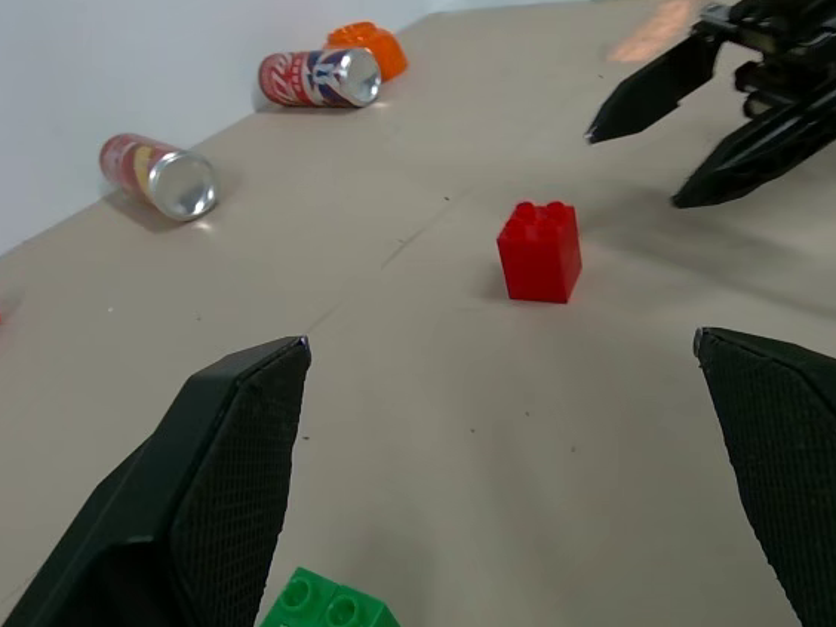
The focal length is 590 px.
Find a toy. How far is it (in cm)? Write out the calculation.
Location: (538, 246)
Opposite edges: (540, 206), (540, 300)
Apparent span = 300 - 206 = 94 px
Physical span ≈ 4.4 cm
Depth = focal length × physical span / apparent span = 590 × 4.4 / 94 = 27.6 cm
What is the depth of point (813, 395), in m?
0.071
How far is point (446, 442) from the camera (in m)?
0.235
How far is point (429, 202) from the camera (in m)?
0.399
